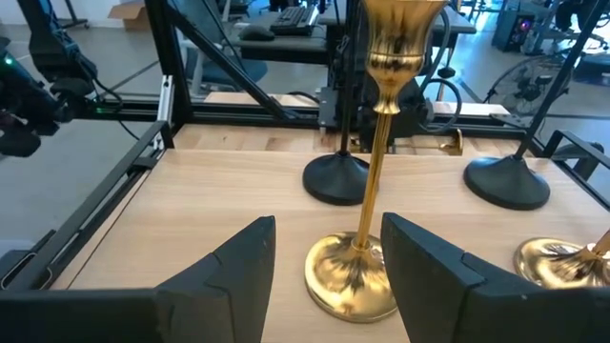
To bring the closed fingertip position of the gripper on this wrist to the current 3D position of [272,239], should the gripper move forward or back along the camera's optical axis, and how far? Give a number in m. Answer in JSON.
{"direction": "back", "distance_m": 0.020}

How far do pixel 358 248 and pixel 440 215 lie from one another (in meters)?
0.105

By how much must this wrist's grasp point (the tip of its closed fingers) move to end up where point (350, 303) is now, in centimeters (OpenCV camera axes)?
(1.8, 5.9, 7.2)

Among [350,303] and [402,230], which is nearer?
[402,230]

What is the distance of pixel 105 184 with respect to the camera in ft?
0.742

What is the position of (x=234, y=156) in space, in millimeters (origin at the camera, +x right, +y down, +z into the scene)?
(-69, -17, 318)

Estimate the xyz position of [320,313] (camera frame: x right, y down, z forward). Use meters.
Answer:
(0.011, 0.084, 0.182)

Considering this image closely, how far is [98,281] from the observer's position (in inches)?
7.66

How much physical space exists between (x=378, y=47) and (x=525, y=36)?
16.335 feet

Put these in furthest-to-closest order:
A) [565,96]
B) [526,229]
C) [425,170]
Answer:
1. [565,96]
2. [425,170]
3. [526,229]

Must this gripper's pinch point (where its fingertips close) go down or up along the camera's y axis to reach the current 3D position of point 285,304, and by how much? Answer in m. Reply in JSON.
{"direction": "down", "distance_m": 0.061}

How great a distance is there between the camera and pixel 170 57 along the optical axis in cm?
59.3

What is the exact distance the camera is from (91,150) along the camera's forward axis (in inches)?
81.13

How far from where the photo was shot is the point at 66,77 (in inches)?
25.04

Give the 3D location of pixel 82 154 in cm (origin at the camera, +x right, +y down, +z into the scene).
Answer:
(-144.8, -12.0, 200.7)

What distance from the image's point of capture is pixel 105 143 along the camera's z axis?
2.129 meters

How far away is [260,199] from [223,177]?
0.049 metres

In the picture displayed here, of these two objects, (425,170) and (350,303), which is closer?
(350,303)

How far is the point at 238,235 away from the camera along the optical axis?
8.4cm

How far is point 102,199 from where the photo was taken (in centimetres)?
21.7

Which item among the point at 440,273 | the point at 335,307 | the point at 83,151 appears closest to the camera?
the point at 440,273

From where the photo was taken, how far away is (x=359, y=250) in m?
0.188

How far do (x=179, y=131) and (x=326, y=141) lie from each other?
31.3 cm

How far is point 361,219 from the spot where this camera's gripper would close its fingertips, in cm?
6.5

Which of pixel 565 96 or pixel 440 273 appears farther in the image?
pixel 565 96

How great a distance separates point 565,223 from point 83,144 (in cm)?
255.8

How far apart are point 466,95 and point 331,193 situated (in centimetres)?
312.7
